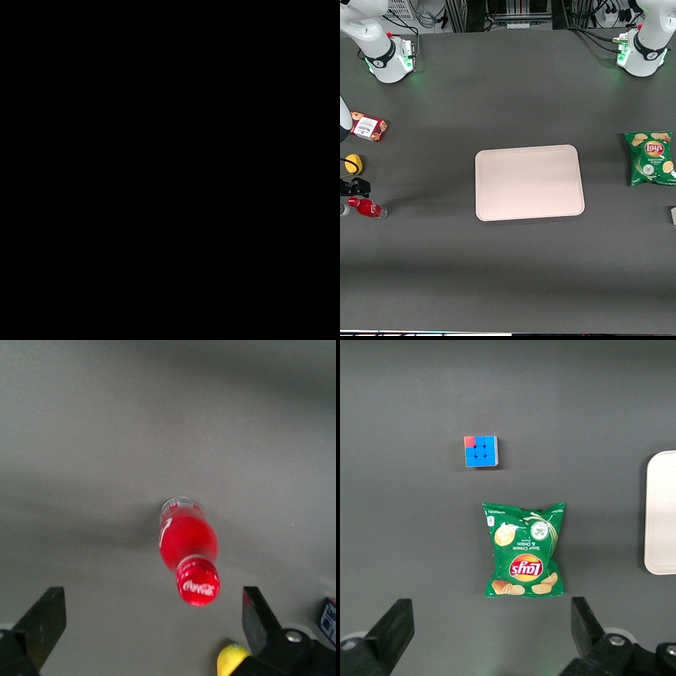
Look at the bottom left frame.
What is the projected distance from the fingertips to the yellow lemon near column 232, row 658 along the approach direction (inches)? About 7.4 in.
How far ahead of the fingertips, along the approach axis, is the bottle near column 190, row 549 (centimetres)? 6.5 cm more.
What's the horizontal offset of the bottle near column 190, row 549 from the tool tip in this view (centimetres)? Around 2.5 cm right.
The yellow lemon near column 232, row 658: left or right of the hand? Right, that's it.
